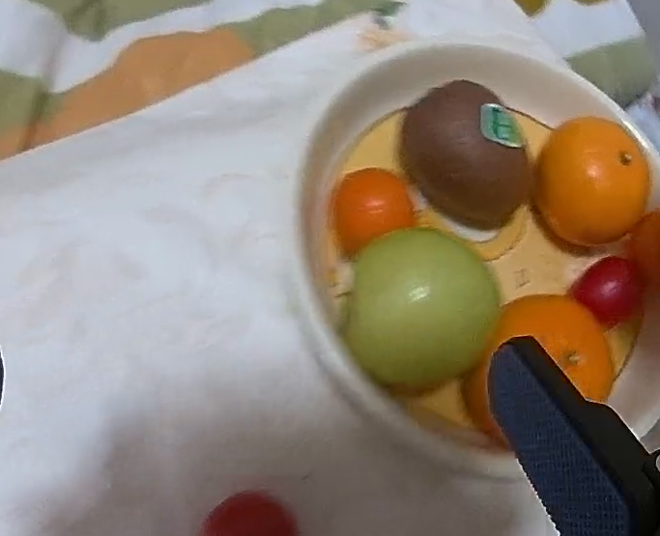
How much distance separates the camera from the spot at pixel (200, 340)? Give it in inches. 9 inches
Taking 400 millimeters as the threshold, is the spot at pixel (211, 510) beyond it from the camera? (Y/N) N
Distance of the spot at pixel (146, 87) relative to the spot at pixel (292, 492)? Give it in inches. 13 inches
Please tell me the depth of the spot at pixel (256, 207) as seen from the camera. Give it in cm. 25 centimeters
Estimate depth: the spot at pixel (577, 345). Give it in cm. 20 centimeters
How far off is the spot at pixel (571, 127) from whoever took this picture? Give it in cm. 24 centimeters
